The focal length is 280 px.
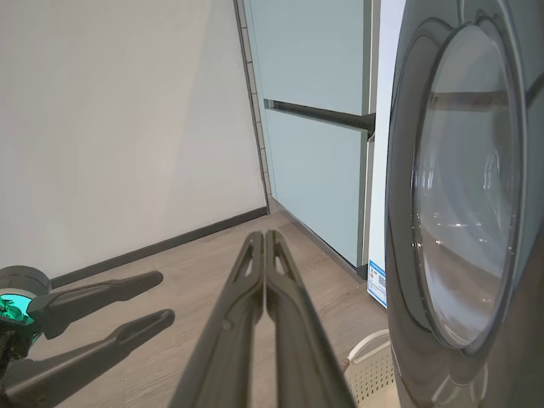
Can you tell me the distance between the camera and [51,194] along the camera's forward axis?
2.773 feet

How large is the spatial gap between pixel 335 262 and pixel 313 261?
0.234ft

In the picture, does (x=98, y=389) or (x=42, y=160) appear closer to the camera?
(x=98, y=389)

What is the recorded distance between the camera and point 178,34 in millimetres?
800

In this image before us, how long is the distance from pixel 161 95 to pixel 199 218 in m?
0.463

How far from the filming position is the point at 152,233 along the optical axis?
1.035 metres

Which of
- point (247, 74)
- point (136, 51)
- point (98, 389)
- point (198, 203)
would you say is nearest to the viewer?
point (98, 389)

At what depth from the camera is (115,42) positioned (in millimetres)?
752

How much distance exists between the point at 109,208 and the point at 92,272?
0.259 m

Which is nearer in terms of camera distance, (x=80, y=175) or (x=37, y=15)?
(x=37, y=15)

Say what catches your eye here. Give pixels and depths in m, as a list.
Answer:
- white wall (75, 114): 0.785 m

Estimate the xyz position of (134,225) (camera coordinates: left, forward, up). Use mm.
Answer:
(499, 996, -80)

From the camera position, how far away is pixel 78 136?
2.663 feet

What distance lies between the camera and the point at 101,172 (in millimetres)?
876

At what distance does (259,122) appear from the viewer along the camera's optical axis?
1.003 m

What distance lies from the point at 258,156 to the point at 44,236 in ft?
2.556

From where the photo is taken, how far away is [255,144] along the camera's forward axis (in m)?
1.038

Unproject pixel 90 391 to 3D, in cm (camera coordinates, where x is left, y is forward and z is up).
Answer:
(42.3, 62.2, -43.9)
